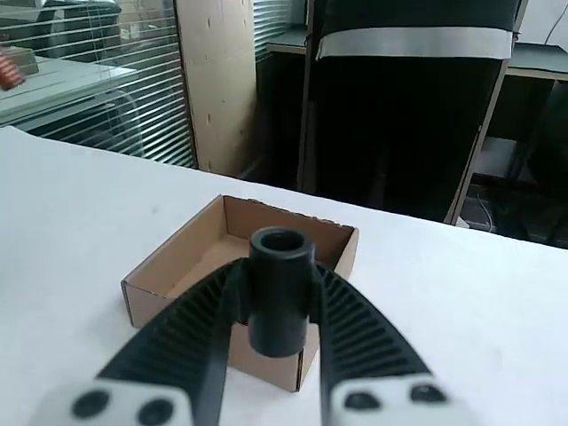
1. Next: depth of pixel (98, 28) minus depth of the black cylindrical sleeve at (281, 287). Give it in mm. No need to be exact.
765
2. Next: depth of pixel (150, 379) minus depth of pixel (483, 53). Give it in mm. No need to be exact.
-645
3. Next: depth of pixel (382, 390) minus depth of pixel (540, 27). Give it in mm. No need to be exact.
-1369
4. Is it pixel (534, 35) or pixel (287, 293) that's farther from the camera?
pixel (534, 35)
